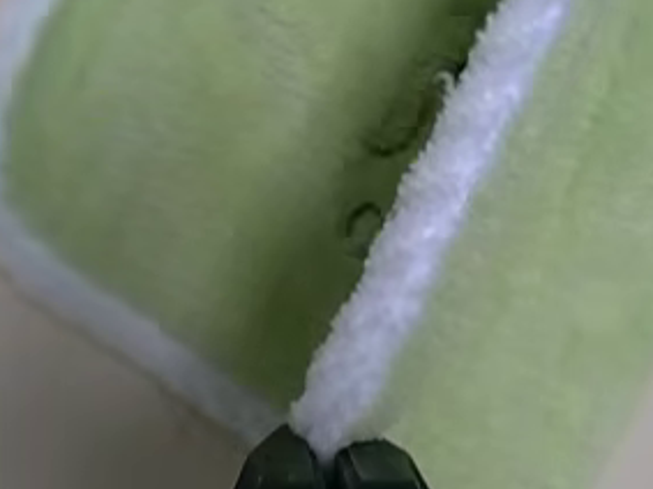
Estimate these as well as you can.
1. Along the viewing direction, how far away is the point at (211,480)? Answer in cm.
19.2
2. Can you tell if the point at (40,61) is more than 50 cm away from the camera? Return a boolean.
false
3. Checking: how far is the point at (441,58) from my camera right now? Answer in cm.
20.2
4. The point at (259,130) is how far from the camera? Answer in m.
0.199
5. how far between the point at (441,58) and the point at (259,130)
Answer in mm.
41
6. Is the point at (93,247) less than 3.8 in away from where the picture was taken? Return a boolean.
false
